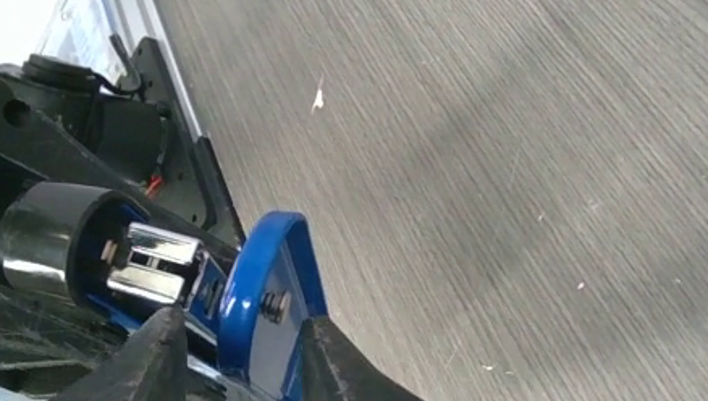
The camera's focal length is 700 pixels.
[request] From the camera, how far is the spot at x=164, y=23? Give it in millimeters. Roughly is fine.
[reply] Roughly 582 mm
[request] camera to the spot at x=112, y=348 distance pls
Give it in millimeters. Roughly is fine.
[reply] Roughly 169 mm
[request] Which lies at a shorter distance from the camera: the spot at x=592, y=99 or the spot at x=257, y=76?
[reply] The spot at x=592, y=99
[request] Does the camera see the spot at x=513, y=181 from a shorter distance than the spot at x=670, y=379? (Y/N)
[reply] N
